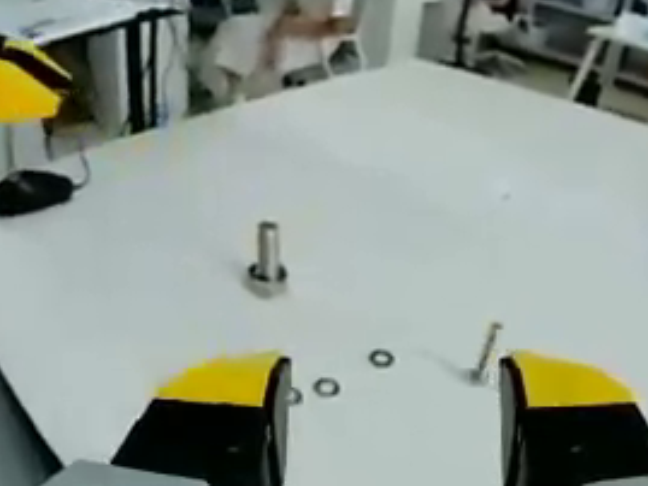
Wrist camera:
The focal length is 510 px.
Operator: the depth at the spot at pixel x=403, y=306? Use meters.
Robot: 0.45 meters from the camera.
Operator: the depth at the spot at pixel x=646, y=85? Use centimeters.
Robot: I'd say 386 centimeters.
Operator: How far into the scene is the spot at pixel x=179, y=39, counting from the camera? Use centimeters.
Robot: Roughly 224 centimeters from the viewpoint.
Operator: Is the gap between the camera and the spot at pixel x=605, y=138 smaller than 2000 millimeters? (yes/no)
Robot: Yes
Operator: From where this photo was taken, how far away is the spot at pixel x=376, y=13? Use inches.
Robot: Maybe 129 inches.
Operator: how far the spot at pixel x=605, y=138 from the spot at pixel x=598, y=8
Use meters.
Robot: It comes to 4.47 meters.
